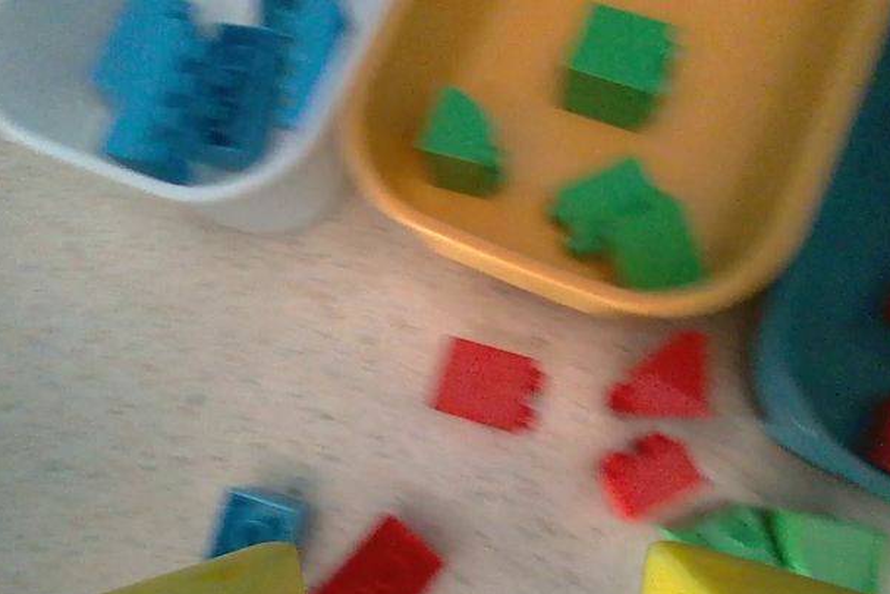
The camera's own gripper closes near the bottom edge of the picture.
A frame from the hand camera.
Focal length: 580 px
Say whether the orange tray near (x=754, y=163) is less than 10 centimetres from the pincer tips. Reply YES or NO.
NO
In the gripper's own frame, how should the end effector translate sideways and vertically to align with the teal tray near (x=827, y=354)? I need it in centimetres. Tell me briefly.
Shift 14.7 centimetres right and 3.0 centimetres down.
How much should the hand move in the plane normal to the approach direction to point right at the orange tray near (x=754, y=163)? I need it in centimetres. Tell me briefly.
The gripper should go 12.1 centimetres right and 3.9 centimetres up.
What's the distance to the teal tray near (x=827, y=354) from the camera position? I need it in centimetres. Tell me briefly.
23.3 centimetres from the camera.
